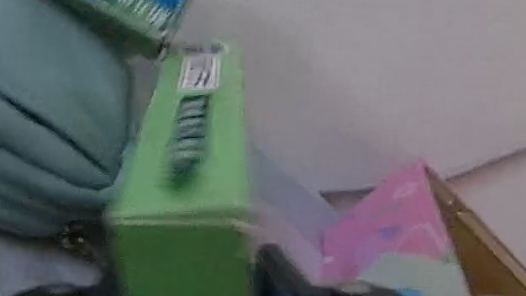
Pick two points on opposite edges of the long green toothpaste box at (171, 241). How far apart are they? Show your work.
Real size ≈ 2.4 cm
Edges: (112, 243), (250, 239)
Size in pixels = sqrt((250 - 112)^2 + (243 - 239)^2) = 138 px
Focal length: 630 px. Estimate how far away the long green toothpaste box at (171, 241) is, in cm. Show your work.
Distance = focal length * real size / size in pixels = 630 * 2.4 / 138 = 11.0 cm
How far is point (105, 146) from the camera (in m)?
0.179
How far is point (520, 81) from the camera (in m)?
0.354
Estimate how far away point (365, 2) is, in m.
0.347
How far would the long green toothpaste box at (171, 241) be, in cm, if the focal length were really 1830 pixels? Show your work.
Distance = focal length * real size / size in pixels = 1830 * 2.4 / 138 = 31.8 cm
